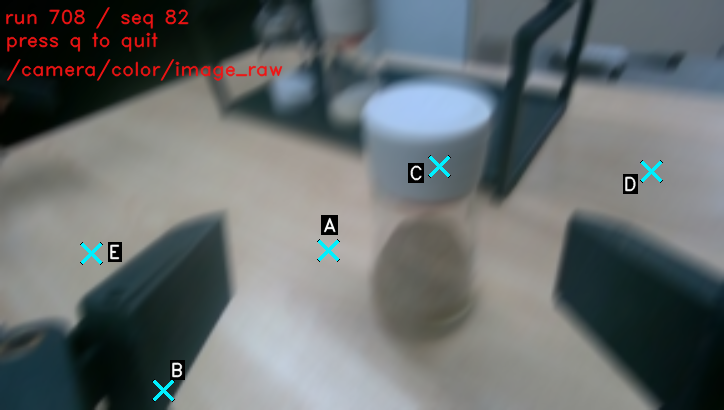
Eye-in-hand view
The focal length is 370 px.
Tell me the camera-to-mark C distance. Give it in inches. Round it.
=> 6 in
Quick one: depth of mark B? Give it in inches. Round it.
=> 3 in
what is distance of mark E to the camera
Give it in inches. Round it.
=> 13 in
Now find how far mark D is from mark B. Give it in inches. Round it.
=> 16 in
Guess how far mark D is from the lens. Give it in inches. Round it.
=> 13 in
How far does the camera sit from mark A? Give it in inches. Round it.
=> 12 in
